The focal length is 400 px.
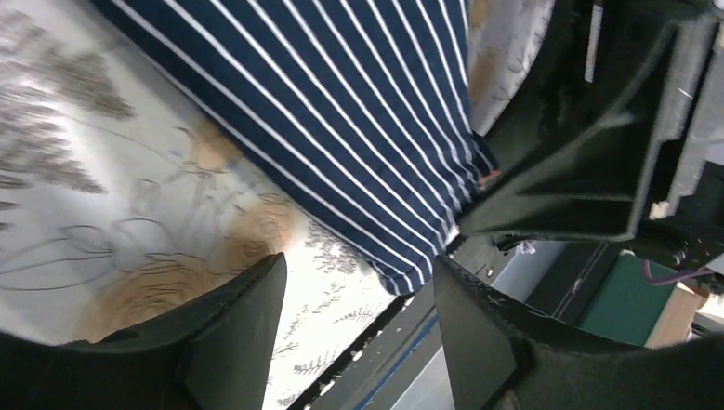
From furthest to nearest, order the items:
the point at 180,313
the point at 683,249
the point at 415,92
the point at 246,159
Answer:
the point at 683,249
the point at 415,92
the point at 246,159
the point at 180,313

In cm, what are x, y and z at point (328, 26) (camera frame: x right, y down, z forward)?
(-0.9, -5.0, 11.2)

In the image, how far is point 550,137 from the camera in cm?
17.7

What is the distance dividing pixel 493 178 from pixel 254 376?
16.1 cm

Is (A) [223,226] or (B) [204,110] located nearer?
(B) [204,110]

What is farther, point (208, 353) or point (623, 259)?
point (623, 259)

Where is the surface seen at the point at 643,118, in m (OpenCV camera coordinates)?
(0.111, -0.034, 0.157)

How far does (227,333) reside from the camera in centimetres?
8.7

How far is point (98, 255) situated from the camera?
0.100m

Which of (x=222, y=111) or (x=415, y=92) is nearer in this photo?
(x=222, y=111)

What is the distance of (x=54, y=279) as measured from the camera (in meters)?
0.094

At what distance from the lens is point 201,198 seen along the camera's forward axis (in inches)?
4.55

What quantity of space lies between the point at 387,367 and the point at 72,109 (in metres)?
0.259

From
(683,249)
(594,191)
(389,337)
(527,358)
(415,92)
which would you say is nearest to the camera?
(527,358)

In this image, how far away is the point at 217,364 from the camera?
3.22 inches

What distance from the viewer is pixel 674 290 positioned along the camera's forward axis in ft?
1.929

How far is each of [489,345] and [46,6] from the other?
0.108 metres

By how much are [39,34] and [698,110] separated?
0.206 m

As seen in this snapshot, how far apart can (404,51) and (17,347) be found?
0.125 m

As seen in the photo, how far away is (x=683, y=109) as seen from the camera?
15.5 cm

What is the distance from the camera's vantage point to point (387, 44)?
5.02 inches

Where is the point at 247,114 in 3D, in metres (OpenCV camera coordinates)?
(-0.031, -0.024, 0.108)

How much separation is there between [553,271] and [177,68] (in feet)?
2.232
